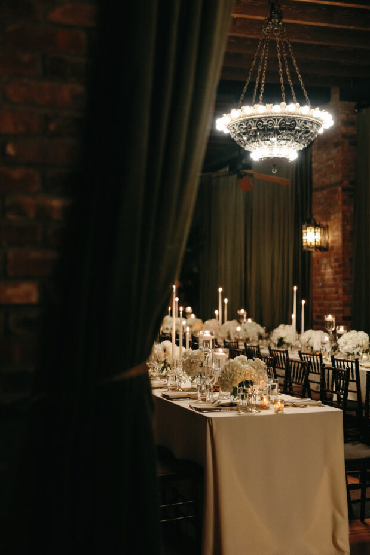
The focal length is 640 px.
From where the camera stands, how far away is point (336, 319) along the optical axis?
863cm

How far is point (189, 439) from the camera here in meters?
3.57

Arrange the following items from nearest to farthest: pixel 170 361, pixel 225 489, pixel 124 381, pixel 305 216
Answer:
pixel 124 381, pixel 225 489, pixel 170 361, pixel 305 216

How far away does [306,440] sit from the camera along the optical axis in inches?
131

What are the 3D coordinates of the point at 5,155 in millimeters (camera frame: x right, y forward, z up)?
(-428, 1518, 291)

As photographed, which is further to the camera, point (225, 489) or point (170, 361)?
point (170, 361)

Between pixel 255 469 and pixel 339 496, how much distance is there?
496 millimetres

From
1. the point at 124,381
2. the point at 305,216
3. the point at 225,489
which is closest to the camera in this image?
the point at 124,381

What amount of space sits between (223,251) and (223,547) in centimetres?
1043

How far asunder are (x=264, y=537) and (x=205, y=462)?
1.61ft

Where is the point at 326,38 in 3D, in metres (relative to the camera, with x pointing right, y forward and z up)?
(1.51, 6.81, 2.55)

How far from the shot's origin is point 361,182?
848 centimetres

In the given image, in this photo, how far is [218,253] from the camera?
45.0 feet

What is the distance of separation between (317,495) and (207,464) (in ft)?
2.05

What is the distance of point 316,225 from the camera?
29.0 feet

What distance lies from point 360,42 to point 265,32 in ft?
5.40

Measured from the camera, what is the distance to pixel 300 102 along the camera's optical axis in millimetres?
9014

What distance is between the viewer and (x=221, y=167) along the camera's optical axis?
13.3 m

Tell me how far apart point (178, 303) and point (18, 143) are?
13.2m

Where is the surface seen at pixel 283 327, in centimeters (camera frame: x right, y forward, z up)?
(116, 749, -59)

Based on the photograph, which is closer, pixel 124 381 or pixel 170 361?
pixel 124 381

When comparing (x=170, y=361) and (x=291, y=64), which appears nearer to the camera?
(x=170, y=361)

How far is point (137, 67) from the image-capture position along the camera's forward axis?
152 cm
